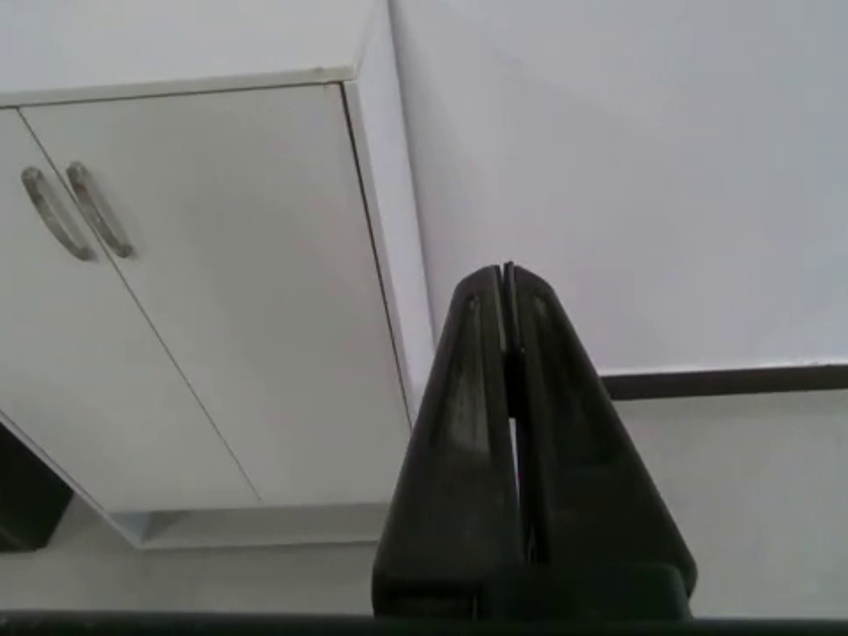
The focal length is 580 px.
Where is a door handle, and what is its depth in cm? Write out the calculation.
Location: (94, 205)
Edge pixels: (69, 164), (124, 257)
Size in the image = √((124 − 69)² + (257 − 164)²) = 108 px
True size ≈ 11.4 cm
Distance = focal length × true size / size in the image = 580 × 11.4 / 108 = 61.2 cm
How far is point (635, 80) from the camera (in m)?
0.81
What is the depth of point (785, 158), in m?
0.90
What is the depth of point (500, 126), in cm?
85.9
